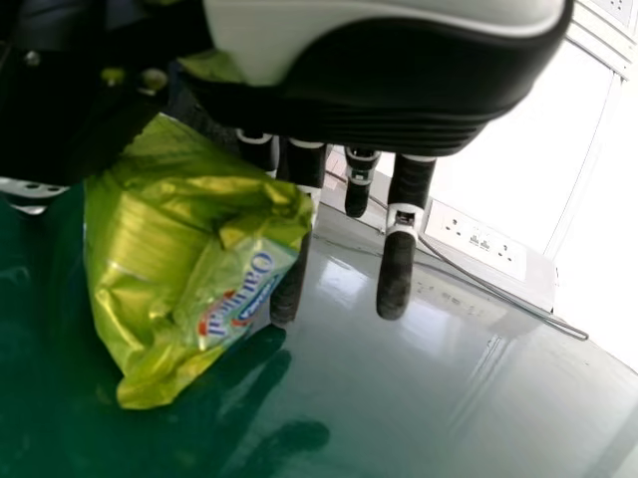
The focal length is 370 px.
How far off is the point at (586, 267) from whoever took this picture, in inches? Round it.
29
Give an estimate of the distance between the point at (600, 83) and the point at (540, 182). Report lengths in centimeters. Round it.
30
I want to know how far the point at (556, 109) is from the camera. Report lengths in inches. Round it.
28
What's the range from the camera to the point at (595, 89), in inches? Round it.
27
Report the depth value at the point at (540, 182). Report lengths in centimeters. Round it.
73
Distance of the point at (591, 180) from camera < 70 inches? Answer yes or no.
yes
